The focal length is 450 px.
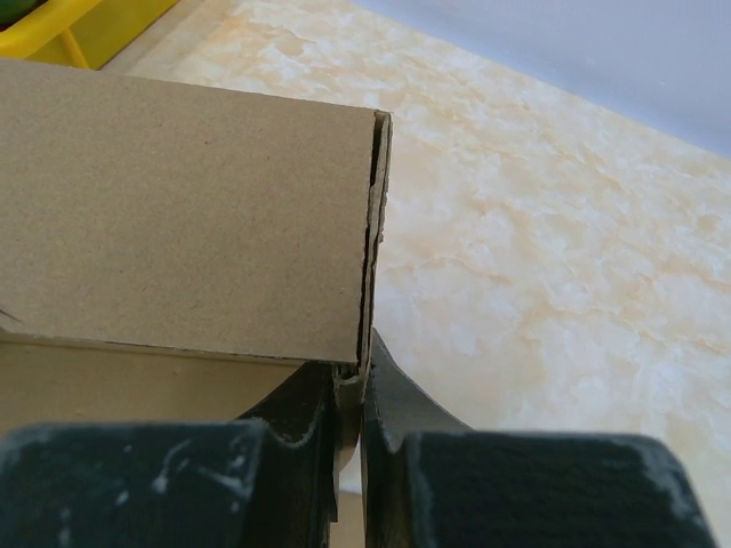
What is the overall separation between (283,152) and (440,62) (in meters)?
0.34

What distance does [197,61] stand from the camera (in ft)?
1.14

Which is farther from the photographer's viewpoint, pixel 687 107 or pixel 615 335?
pixel 687 107

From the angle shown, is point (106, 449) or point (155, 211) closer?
point (106, 449)

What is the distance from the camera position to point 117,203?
9.1cm

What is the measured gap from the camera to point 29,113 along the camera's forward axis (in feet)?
0.32

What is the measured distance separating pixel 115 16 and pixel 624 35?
0.39 m

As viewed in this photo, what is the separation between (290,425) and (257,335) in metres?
0.02

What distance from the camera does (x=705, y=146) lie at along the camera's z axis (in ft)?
1.23

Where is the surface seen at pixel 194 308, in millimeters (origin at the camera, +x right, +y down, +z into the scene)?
(-33, 6, 86)

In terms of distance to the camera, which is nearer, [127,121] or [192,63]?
[127,121]

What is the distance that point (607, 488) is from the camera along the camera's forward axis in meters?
0.03

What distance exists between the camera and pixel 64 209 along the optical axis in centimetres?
9.0

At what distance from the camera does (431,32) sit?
0.40 metres

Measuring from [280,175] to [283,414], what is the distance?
4.9cm

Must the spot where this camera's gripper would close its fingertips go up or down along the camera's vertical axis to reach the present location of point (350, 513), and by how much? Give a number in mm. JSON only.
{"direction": "down", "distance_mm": 97}

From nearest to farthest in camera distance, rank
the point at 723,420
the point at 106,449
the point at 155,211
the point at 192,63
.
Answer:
the point at 106,449
the point at 155,211
the point at 723,420
the point at 192,63

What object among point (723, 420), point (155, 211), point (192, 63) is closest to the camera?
point (155, 211)

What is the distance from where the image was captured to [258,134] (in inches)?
3.89

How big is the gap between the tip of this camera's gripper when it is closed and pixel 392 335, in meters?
0.12

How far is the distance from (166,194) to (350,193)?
0.126 ft

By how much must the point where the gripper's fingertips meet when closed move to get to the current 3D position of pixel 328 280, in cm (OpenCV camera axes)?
(-0.4, -2.0, -6.1)

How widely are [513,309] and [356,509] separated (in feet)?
0.49

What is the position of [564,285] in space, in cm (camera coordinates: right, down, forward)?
(13.2, 0.5, 29.6)

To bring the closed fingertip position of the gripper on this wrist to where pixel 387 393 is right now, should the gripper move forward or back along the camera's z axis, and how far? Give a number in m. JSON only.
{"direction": "back", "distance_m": 0.058}

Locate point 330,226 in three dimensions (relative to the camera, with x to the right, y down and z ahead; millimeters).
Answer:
(-7, -10, 92)

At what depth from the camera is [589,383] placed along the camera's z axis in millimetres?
268
